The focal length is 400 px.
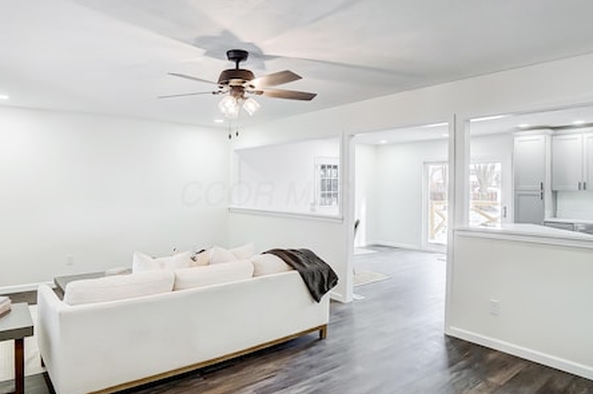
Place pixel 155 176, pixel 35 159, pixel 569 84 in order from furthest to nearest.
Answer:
pixel 155 176 → pixel 35 159 → pixel 569 84

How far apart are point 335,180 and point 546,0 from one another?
21.7 feet

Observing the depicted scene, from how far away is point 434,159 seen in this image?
350 inches

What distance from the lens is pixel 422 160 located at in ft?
30.0

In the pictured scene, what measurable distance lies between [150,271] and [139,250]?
368 cm

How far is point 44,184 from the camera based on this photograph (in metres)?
5.38

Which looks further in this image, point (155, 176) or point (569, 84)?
point (155, 176)

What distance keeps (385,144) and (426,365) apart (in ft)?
22.7

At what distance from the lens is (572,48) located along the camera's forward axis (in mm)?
3210

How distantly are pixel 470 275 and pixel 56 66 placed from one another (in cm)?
442

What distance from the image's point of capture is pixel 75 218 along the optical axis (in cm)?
566

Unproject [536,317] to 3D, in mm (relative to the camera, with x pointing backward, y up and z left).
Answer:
(-3663, -1055, -2087)

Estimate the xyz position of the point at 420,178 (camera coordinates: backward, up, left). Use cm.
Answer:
(-918, 42, -275)

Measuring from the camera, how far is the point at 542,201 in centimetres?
695

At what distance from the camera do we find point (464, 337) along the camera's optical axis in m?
4.08

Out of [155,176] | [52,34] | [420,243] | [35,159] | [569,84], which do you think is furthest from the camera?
[420,243]

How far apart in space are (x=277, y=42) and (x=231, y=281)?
6.32 ft

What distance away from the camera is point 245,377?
311cm

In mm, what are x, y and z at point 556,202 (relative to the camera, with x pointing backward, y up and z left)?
(-7108, -90, -4385)

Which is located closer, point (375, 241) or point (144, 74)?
point (144, 74)

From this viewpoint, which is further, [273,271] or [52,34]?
[273,271]

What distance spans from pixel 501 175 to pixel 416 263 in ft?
7.76

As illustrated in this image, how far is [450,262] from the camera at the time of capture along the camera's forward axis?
420 centimetres
